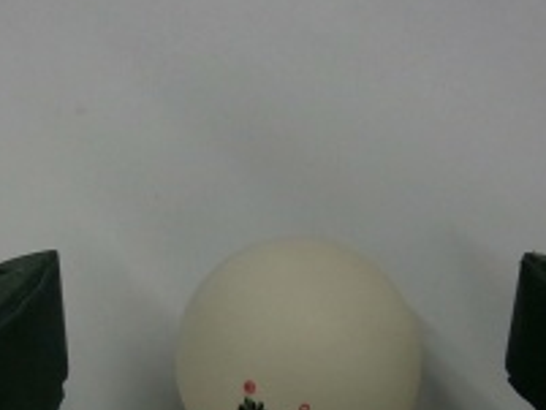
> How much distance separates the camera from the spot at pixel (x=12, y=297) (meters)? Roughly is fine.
0.07 m
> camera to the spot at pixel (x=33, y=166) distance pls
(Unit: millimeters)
132 mm
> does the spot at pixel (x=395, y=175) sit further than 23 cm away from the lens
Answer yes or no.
No
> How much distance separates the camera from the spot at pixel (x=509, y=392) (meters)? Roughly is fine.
0.11 m
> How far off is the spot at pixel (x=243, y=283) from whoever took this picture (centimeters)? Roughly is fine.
9 cm
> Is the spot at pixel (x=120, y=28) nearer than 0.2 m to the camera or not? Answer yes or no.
Yes
